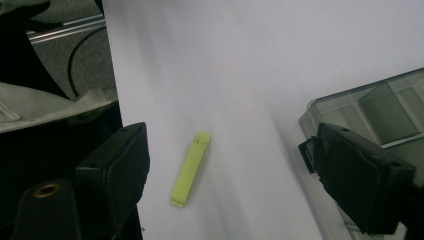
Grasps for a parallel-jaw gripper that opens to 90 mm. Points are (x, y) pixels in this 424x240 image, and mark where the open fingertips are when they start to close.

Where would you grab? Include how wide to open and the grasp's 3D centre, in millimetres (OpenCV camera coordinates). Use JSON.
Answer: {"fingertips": [[173, 160], [211, 173]], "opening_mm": 36, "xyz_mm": [-17, 42, 193]}

